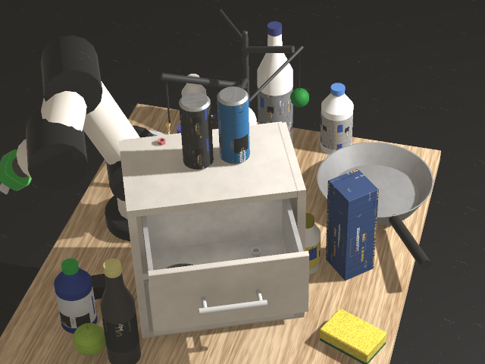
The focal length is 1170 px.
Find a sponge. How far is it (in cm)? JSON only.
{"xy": [352, 336], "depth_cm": 210.1}
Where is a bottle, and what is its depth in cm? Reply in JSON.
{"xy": [119, 317], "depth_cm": 201.1}
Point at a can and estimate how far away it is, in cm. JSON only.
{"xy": [196, 130], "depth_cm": 196.1}
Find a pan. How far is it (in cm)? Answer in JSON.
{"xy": [393, 182], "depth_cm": 246.0}
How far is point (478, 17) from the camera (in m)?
4.206
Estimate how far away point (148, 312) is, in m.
2.180
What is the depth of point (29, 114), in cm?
383.3
